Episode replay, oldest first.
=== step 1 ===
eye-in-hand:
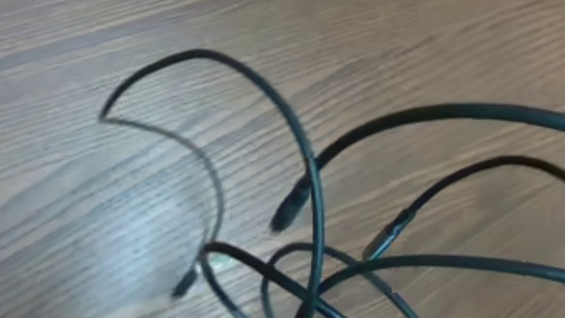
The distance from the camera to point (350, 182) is 501 mm.
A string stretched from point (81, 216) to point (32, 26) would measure 155 mm.
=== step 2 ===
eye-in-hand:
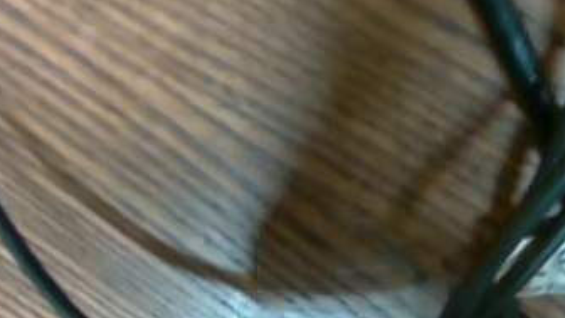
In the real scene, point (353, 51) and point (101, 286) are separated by 75 mm, point to point.
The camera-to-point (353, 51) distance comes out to 94 mm.
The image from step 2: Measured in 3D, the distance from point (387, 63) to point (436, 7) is 12 mm.
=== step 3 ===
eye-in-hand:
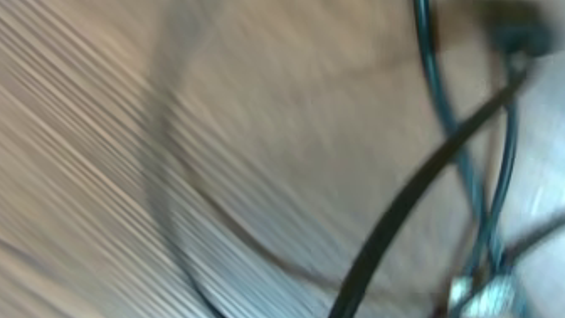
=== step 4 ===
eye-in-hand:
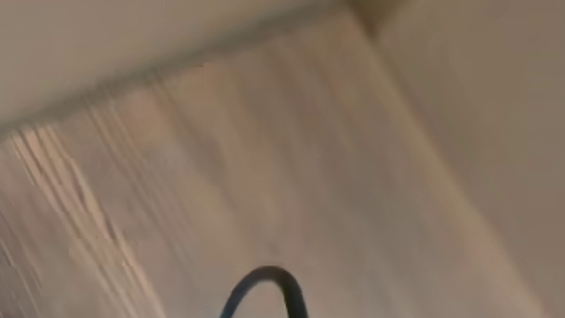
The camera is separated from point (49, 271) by 468 mm.
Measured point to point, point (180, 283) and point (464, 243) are 344 mm apart.
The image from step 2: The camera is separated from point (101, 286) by 121 mm.
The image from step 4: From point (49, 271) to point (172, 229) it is 111 mm.
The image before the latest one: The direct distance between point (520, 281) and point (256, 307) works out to 94 mm.
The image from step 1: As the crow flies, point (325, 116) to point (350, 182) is 65 mm.
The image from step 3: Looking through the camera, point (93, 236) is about 219 mm away.
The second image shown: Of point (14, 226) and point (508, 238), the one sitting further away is point (14, 226).
